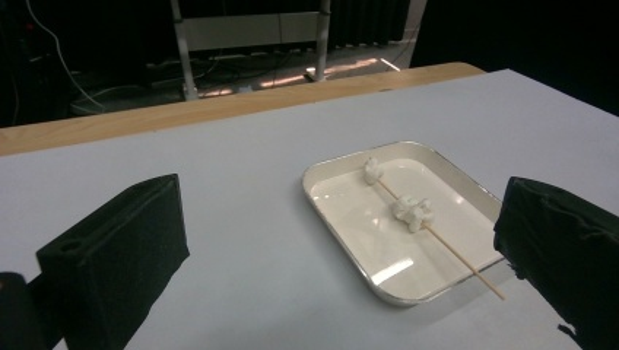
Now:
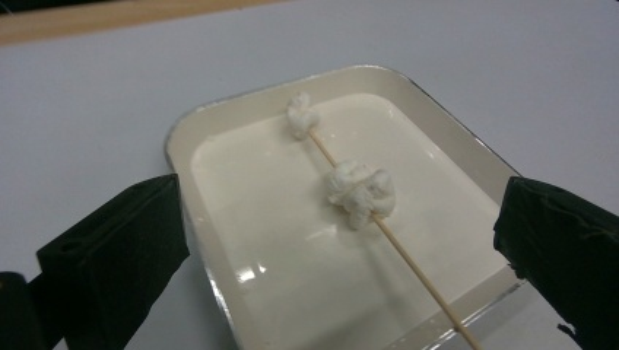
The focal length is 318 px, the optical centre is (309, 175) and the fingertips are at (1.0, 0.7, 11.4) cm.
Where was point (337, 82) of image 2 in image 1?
[391, 151]
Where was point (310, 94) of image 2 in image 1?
[377, 158]
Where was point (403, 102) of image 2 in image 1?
[431, 164]
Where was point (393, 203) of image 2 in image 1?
[433, 218]
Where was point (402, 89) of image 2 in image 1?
[430, 156]
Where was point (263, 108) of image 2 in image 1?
[347, 166]
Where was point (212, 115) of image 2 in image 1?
[323, 168]
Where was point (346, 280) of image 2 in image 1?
[411, 258]
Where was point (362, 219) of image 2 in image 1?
[417, 225]
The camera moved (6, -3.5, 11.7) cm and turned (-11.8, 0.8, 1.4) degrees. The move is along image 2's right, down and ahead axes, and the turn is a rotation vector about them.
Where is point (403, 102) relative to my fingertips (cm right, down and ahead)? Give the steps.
Same point in image 1: (431, 164)
Lens distortion: small
Corrected for the turn = (431, 164) rotated by (11.8, -0.8, -1.4) degrees = (428, 94)
Shift in x = 428 − 403 = 25 px
Pixels from centre = 428 − 309 = 119 px
Depth = (focal length × move right − pixels from centre × move ahead) / shift = (318 × 6 − 119 × 11.7) / 25 = (1908 − 1392.3) / 25 = 515.7 / 25 = 20.6 cm
Right of the camera = (x − centre x) × depth / focal length = (403 − 309) × 20.6 / 318 = 6.1 cm
Down from the camera = (y − centre y) × depth / focal length = (102 − 175) × 20.6 / 318 = -4.7 cm
Offset = (right, down, depth) − fingertips = (6.1, -4.7, 20.6) − (1.0, 0.7, 11.4) = (5.1, -5.4, 9.2) cm
Between the fingers? no
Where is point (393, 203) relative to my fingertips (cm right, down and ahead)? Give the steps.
Same point in image 1: (433, 218)
Lens distortion: small
Corrected for the turn = (433, 218) rotated by (11.8, -0.8, -1.4) degrees = (427, 149)
Shift in y = 149 − 203 = -54 px
Pixels from centre = 149 − 175 = -26 px
Depth = (focal length × move down − pixels from centre × move ahead) / shift = (318 × (-3.5) − (-26) × 11.7) / (-54) = (-1113 − (-304.2)) / (-54) = -808.8 / (-54) = 15.0 cm
Right of the camera = (x − centre x) × depth / focal length = (393 − 309) × 15.0 / 318 = 4.0 cm
Down from the camera = (y − centre y) × depth / focal length = (203 − 175) × 15.0 / 318 = 1.3 cm
Offset = (right, down, depth) − fingertips = (4.0, 1.3, 15.0) − (1.0, 0.7, 11.4) = (3.0, 0.6, 3.6) cm
Between the fingers? no
